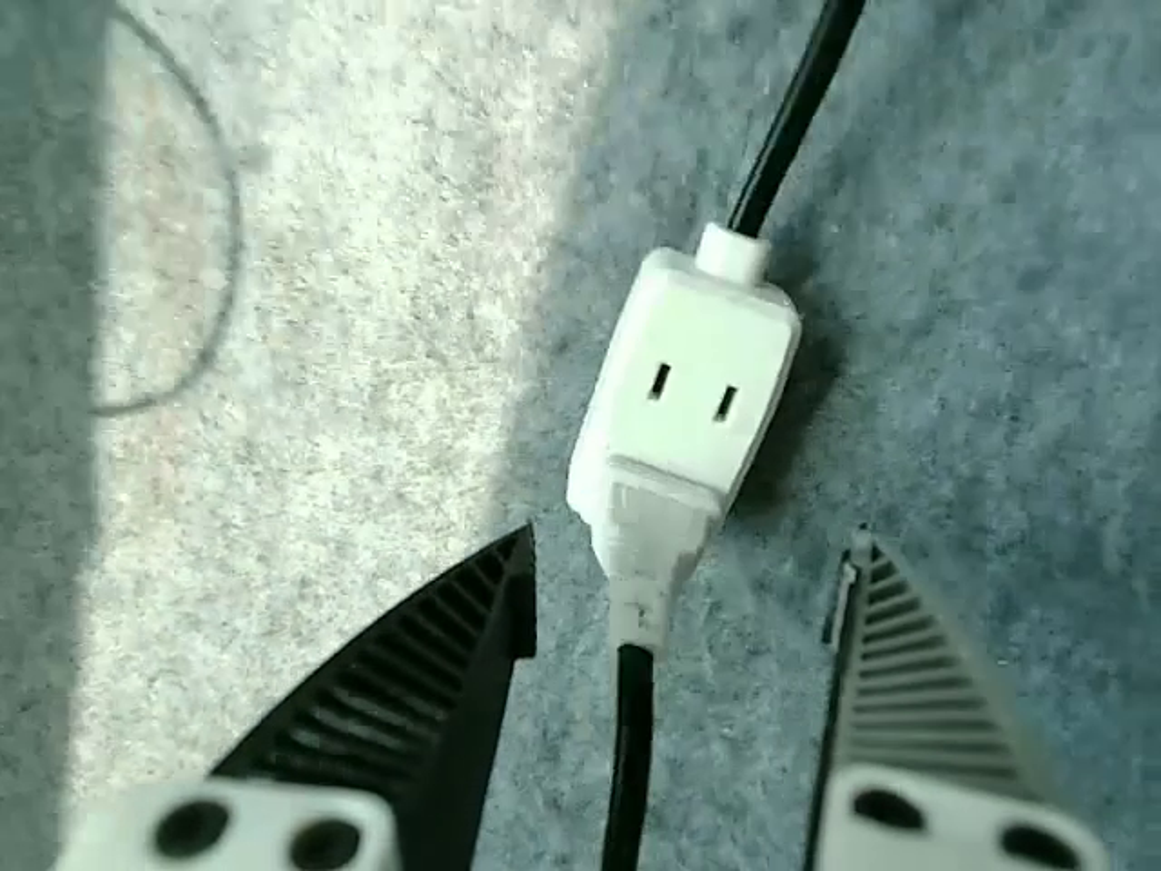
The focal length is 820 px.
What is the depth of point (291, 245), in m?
0.171
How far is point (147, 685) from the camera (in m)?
0.210
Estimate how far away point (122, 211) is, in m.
0.177
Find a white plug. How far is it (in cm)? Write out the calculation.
Position in the image: (702, 345)
Edges: (590, 408), (749, 465)
Apparent size = √((749 − 590)² + (465 − 408)²) = 169 px
Actual size ≈ 2.9 cm
Depth = focal length × actual size / apparent size = 820 × 2.9 / 169 = 14.1 cm
